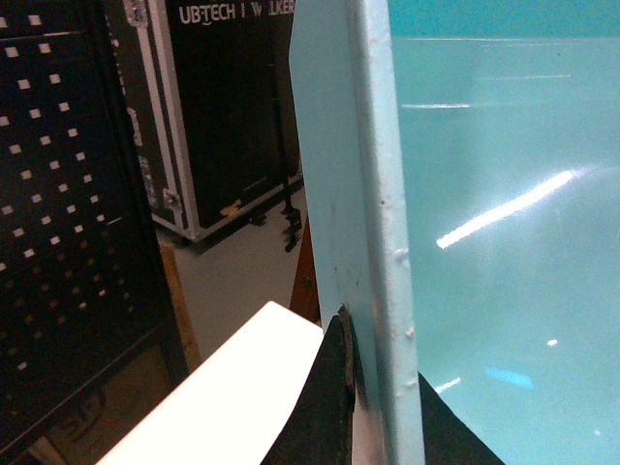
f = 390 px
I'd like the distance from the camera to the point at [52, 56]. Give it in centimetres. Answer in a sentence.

The camera is separated from the point at [52, 56] by 51.6 cm.

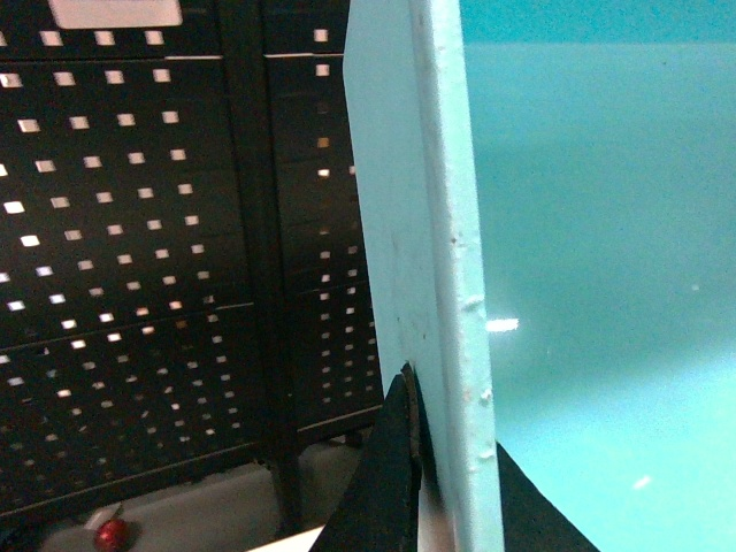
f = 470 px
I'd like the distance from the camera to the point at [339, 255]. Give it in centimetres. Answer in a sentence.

The camera is separated from the point at [339, 255] by 60.8 cm.

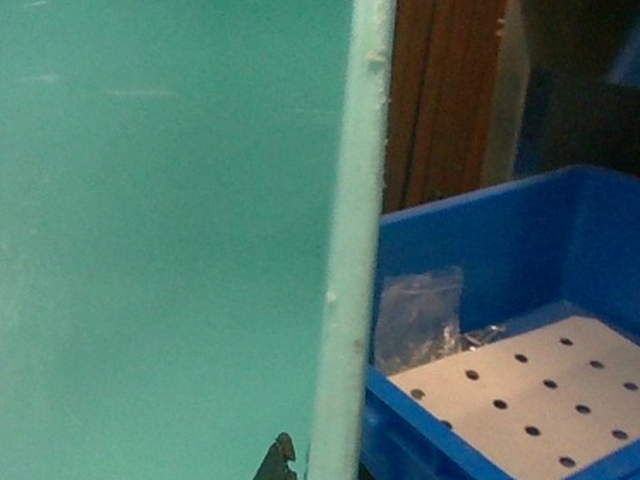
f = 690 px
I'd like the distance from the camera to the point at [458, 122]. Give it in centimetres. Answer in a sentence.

The camera is separated from the point at [458, 122] by 90.0 cm.

